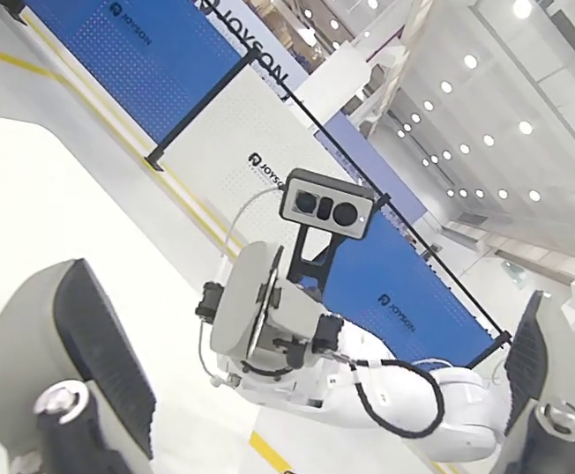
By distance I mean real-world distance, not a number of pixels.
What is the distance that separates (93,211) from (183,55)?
2754 millimetres

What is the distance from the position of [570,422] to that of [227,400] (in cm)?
59.4

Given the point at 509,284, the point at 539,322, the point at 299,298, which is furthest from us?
the point at 509,284

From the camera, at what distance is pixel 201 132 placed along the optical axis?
318.0cm

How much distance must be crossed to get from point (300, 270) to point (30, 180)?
0.47 metres

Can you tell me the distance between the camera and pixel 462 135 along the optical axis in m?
6.58

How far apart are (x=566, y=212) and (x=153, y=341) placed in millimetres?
7175

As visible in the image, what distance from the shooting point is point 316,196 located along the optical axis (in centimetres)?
30.3

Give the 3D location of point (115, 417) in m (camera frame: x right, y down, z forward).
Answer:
(-0.035, 0.037, 0.086)

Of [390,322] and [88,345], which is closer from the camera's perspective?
[88,345]

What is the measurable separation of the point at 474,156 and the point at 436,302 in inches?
170.12

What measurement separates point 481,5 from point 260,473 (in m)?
5.72

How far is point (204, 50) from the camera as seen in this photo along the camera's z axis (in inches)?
122.00

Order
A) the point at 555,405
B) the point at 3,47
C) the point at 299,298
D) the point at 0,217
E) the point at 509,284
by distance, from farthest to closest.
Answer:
the point at 509,284 > the point at 3,47 > the point at 0,217 > the point at 299,298 > the point at 555,405

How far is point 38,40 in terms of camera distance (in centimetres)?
320.3

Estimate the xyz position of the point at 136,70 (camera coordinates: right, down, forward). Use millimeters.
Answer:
(-1064, -1169, 3167)

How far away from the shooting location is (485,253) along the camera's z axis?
634.0cm

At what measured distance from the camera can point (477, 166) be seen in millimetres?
6640

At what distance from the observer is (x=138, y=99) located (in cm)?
319.6

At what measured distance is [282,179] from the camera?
3163mm

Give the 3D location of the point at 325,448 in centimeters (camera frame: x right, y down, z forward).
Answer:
(20.4, 114.8, 218.9)

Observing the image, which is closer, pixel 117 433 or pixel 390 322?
pixel 117 433

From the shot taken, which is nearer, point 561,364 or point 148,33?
point 561,364
